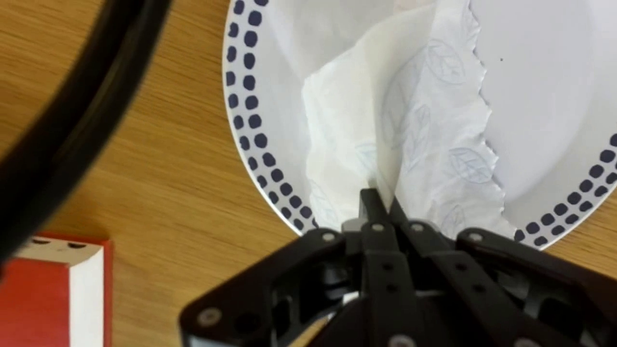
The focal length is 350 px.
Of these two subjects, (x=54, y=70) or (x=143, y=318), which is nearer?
(x=54, y=70)

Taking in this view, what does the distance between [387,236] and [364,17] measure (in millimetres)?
143

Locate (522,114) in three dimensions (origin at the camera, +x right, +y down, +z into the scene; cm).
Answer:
(13.6, -3.9, 22.9)

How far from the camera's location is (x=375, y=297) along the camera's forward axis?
0.09m

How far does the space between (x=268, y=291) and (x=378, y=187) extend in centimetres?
8.3

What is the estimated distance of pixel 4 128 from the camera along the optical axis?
224 mm

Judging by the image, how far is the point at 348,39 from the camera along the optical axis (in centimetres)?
21.2

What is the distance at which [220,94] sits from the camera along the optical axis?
22.2 centimetres

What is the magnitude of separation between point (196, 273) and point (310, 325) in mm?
163

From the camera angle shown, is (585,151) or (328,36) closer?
(328,36)

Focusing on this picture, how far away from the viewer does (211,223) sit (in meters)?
0.24

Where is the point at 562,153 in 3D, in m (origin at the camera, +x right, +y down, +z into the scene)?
(0.167, -0.014, 0.236)

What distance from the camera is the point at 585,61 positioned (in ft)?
0.72

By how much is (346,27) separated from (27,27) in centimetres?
18.8

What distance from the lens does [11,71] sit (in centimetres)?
21.5

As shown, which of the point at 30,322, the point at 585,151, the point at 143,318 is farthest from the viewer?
the point at 143,318

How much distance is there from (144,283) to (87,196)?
72mm

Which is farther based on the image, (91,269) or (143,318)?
(143,318)

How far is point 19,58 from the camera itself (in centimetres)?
21.4

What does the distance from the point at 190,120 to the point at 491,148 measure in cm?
19.7

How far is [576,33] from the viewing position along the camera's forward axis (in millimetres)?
216

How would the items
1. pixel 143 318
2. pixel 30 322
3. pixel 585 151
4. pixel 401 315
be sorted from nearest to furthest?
pixel 401 315 < pixel 30 322 < pixel 585 151 < pixel 143 318

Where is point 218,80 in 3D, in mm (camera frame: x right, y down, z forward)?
(-58, -59, 220)
